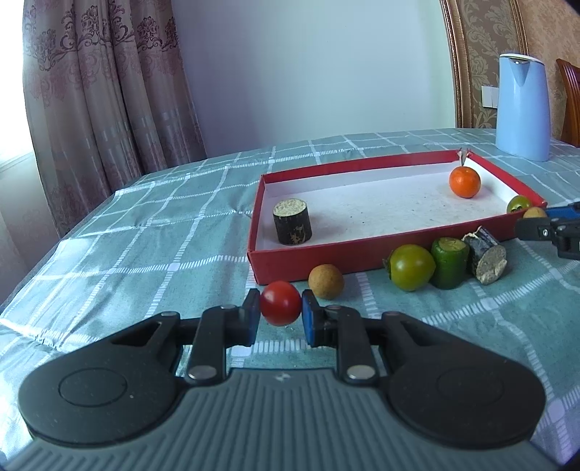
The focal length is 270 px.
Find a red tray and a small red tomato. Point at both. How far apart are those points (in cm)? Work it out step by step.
Red tray: at (326, 254), depth ≈ 20.0 cm
Small red tomato: at (280, 303), depth ≈ 14.0 cm
Gap across the image ≈ 4.0 cm
Depth gap = 20.0 − 14.0 = 6.0 cm
Distance = √(gap across the image² + depth gap²) = √(4.0² + 6.0²) = 7.2 cm
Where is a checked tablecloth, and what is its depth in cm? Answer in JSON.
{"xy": [145, 232], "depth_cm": 35.2}
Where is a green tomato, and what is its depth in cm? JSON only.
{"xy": [411, 267], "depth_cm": 17.5}
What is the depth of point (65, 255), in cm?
33.7
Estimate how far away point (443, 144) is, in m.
0.49
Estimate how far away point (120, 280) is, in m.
0.26
